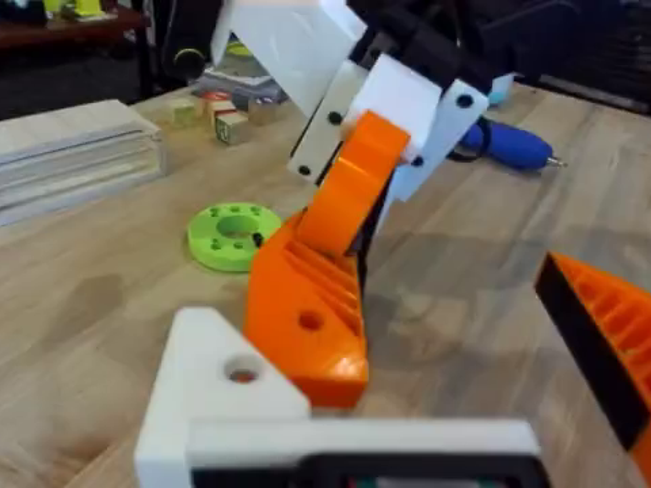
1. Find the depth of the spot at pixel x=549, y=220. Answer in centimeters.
54.7 centimeters
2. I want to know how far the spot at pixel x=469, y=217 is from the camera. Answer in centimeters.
53.7 centimeters
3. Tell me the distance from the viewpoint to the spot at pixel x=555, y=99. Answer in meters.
0.871 meters
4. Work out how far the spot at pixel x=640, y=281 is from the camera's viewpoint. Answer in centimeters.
47.3 centimeters
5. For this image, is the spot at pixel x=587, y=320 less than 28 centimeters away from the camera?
yes
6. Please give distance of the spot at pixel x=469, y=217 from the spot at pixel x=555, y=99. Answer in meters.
0.469 meters
